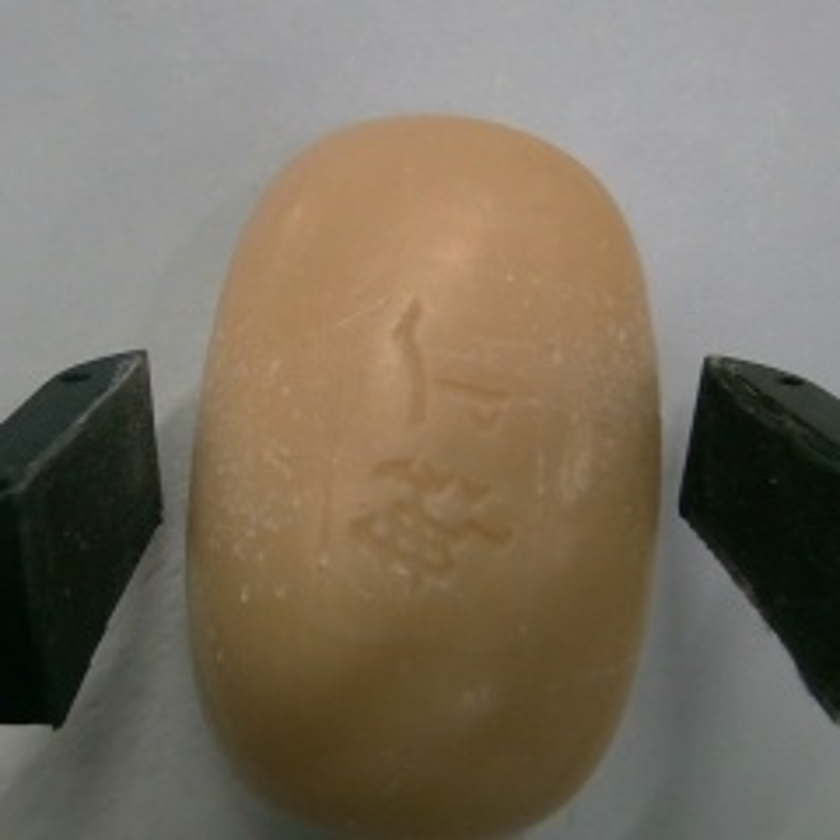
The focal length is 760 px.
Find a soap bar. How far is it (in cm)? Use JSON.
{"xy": [421, 498], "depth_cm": 8.1}
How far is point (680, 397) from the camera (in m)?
0.118
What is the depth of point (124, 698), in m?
0.107
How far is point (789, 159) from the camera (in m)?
0.125
